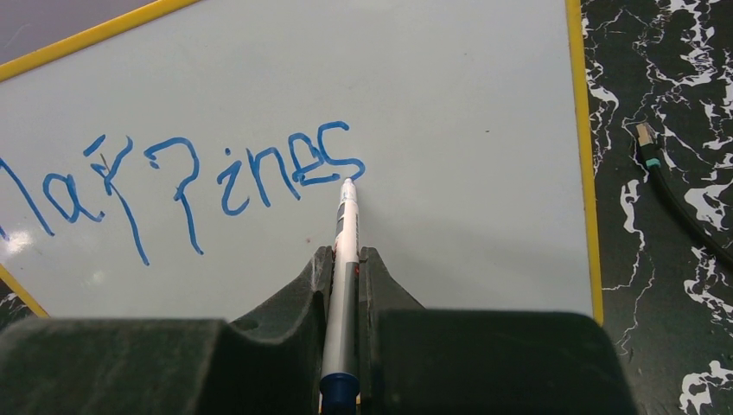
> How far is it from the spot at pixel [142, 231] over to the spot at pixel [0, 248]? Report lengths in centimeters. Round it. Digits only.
8
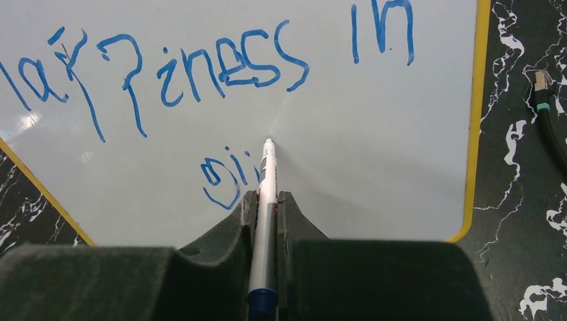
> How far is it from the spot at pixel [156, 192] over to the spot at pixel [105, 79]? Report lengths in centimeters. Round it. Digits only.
9
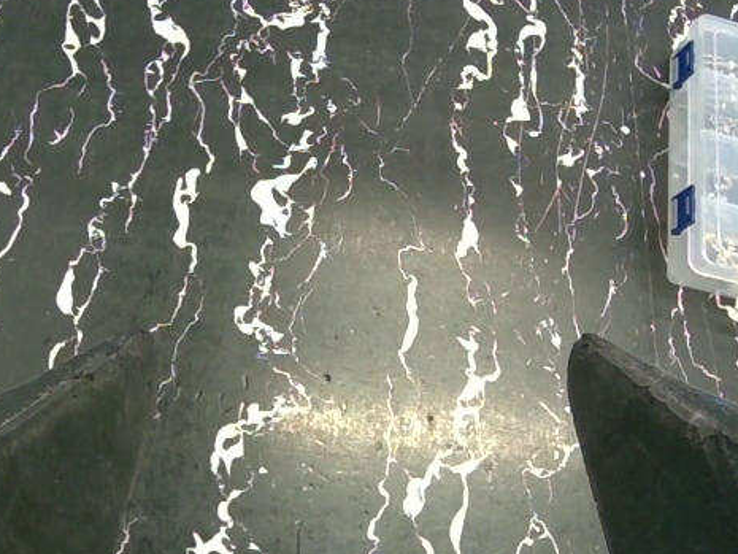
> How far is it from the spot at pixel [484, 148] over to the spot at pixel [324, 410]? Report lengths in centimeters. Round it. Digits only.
21
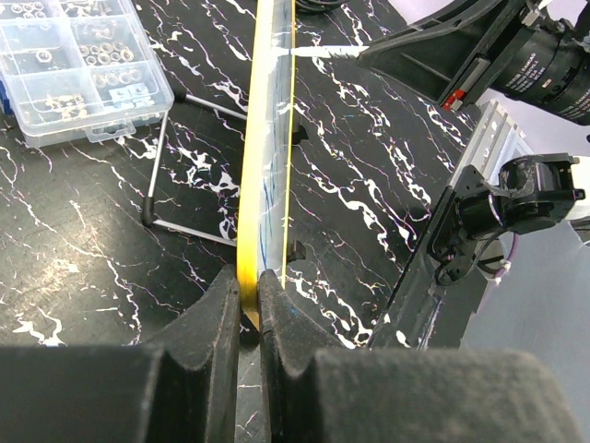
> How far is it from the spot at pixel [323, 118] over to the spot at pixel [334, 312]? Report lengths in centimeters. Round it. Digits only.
25
